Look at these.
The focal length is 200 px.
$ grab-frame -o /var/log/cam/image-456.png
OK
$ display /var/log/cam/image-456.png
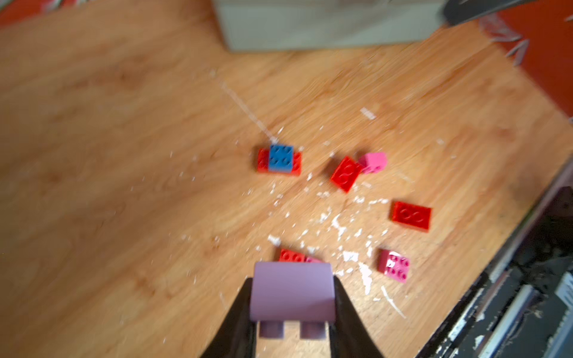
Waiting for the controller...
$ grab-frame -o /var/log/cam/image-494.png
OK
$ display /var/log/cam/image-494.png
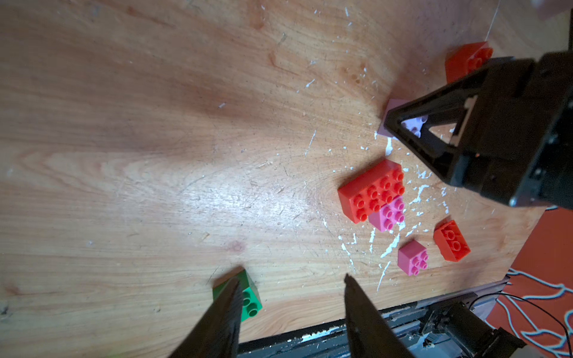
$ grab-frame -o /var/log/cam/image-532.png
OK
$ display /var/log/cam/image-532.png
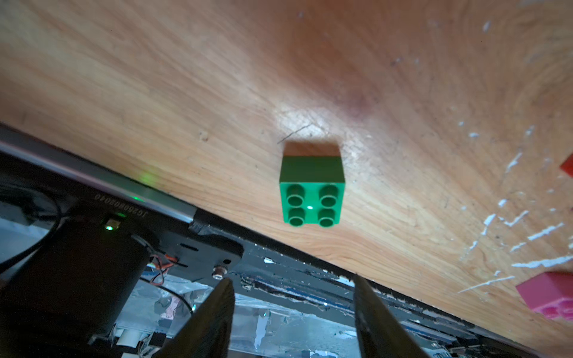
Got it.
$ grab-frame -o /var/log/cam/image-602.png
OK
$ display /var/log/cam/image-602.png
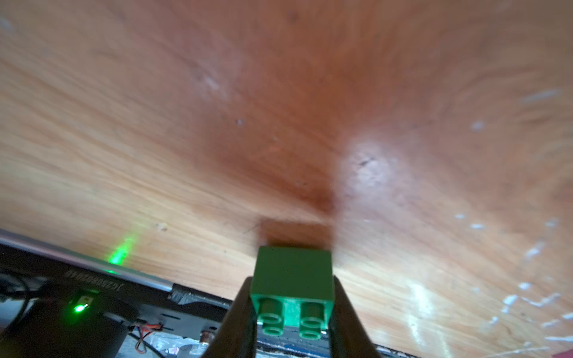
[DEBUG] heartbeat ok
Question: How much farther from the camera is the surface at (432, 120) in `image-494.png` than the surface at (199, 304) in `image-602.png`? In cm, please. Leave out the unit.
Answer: 2.5

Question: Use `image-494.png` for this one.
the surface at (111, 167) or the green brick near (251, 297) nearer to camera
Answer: surface at (111, 167)

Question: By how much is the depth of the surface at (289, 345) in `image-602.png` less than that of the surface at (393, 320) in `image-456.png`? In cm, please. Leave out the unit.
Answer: 5.9

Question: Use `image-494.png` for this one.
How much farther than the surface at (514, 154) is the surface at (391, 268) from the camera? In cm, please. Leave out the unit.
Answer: 18.8

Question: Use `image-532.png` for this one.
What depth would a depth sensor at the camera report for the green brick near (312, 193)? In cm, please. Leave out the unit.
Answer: 9.8

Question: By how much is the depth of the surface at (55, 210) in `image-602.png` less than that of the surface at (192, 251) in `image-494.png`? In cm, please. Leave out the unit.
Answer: 6.6

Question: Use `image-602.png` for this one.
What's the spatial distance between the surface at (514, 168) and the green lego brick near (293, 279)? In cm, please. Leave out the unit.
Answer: 8.0

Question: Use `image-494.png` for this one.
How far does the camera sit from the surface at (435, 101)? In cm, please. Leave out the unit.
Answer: 14.4

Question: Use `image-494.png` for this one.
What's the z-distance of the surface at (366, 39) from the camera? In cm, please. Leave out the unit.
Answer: 15.7

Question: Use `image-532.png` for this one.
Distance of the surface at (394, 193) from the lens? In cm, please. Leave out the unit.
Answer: 12.1

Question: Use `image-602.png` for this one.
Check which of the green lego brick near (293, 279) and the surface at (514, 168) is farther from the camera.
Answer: green lego brick near (293, 279)

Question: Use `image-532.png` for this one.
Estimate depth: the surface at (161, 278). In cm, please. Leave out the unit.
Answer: 18.1

